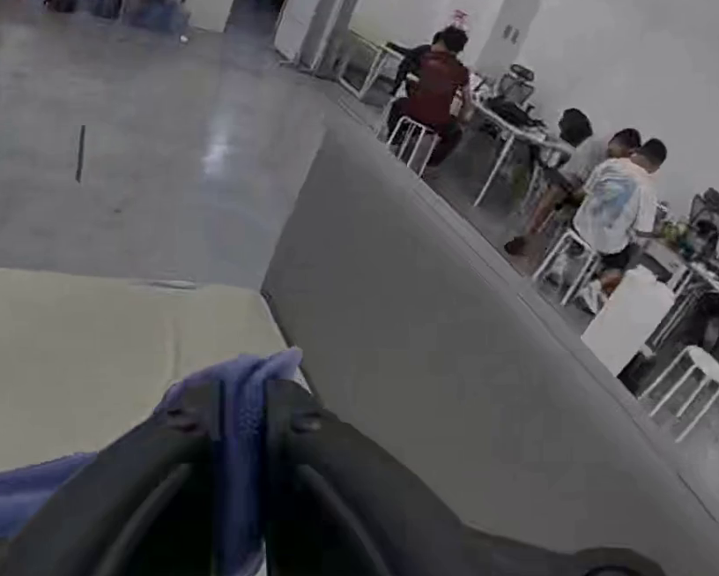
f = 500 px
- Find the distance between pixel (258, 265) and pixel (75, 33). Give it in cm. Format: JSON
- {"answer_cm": 366.6}
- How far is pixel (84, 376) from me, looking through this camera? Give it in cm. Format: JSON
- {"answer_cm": 85.0}
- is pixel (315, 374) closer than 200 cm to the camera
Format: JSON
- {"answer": true}
